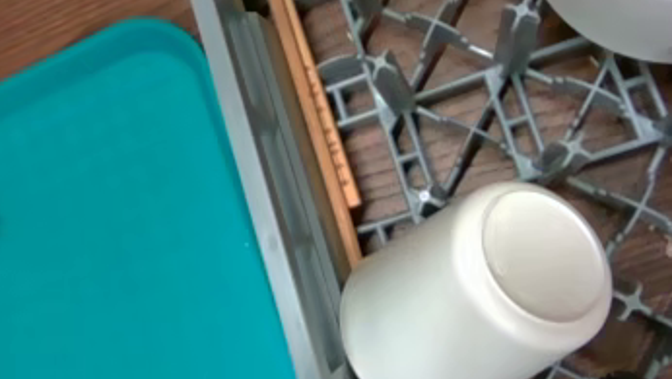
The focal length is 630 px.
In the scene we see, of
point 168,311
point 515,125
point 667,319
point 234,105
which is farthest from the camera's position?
point 168,311

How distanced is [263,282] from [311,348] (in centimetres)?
11.4

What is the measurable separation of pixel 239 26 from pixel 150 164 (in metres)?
0.12

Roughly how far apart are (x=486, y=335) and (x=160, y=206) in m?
0.21

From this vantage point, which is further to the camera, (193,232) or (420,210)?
(193,232)

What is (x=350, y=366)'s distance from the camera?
9.90 inches

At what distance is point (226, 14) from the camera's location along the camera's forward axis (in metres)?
0.25

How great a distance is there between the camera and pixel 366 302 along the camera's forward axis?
0.23m

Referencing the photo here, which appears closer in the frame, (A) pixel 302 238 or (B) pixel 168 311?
(A) pixel 302 238

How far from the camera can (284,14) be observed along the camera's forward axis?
0.31 m

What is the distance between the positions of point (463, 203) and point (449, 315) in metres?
0.04

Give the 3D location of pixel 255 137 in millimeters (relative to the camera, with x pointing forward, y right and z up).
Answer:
(237, -31, 20)

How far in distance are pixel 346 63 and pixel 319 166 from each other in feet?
0.19

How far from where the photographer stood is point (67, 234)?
1.181 feet

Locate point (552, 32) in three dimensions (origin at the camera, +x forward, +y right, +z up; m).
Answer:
(0.305, 0.102, 0.075)

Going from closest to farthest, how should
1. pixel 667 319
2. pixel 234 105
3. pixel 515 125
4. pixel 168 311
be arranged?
1. pixel 234 105
2. pixel 667 319
3. pixel 515 125
4. pixel 168 311

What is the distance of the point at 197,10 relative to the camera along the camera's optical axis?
241mm

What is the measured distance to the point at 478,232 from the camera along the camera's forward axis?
0.20m

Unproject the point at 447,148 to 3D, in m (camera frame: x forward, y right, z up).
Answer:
(0.315, 0.054, 0.020)

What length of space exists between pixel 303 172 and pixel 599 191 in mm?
133

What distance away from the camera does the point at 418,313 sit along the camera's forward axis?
20.8cm

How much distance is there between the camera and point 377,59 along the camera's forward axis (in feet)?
0.97

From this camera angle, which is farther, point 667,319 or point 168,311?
point 168,311
